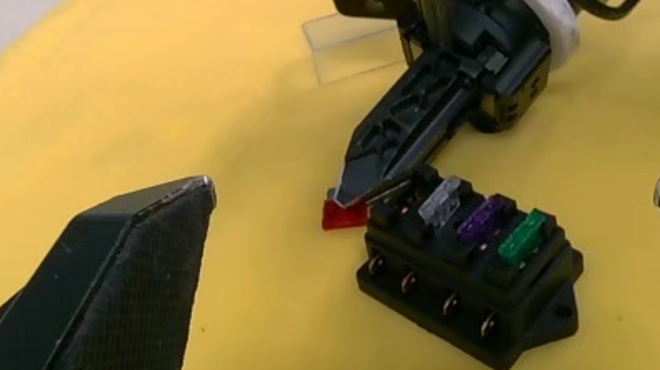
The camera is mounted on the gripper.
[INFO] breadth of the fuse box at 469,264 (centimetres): 4.7
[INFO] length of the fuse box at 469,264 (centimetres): 7.1
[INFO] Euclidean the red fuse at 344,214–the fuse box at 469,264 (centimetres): 7.0
